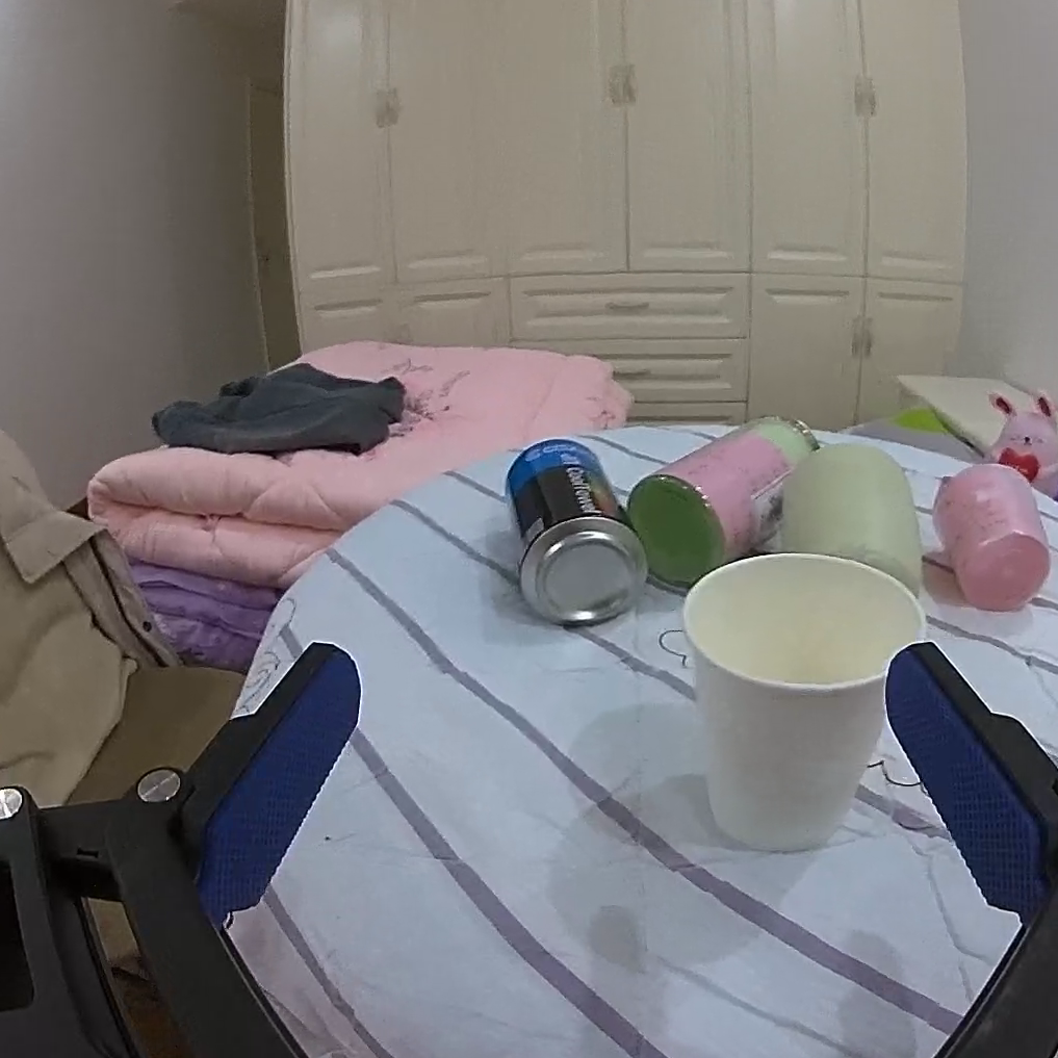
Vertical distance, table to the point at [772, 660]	5.2 cm
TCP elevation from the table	11.0 cm
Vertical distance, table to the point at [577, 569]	3.2 cm
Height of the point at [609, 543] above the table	4.3 cm
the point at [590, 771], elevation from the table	0.0 cm
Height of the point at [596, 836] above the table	0.0 cm
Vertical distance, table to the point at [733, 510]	4.3 cm
